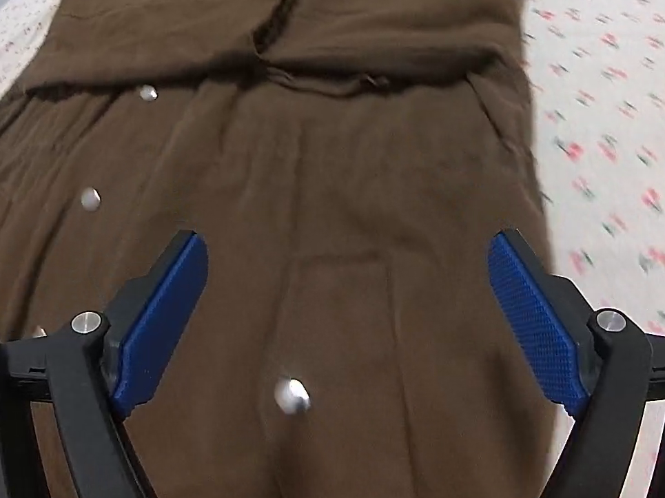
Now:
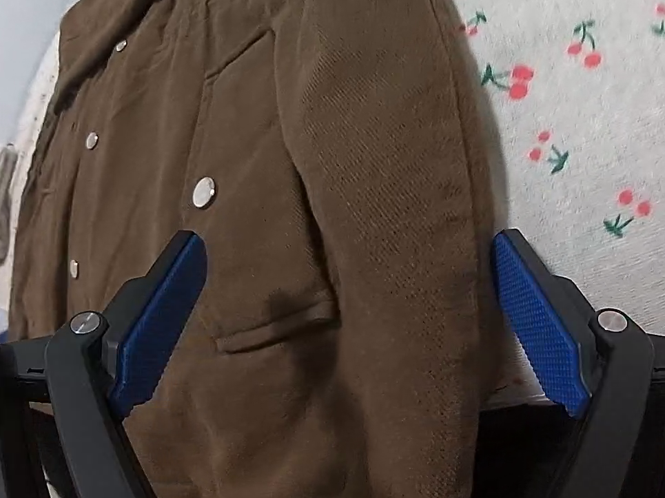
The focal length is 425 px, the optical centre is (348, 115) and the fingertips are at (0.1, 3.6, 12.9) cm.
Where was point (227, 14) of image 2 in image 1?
[330, 195]
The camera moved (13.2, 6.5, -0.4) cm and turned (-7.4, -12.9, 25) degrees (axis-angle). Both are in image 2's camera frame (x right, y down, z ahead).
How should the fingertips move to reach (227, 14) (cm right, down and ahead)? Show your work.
In image 1: (330, 195)
Lens distortion: small
Without the rotation = (330, 195) rotated by (7.4, 12.9, -25) degrees = (447, 121)
Shift in x = 447 - 227 = 220 px
Pixels from centre = 447 - 348 = 99 px
Depth = (focal length * move right - pixels from centre * move ahead) / shift = (425 * 13.2 - 99 * (-0.4)) / 220 = (5610 - (-39.6)) / 220 = 5649.6 / 220 = 25.7 cm
Right of the camera ≈ -7.7 cm
Down from the camera ≈ -6.4 cm
From the fingertips = (right, down, depth) - fingertips = (-7.7, -6.4, 25.7) - (0.1, 3.6, 12.9) = (-7.8, -10.0, 12.8) cm
Between the fingers? no
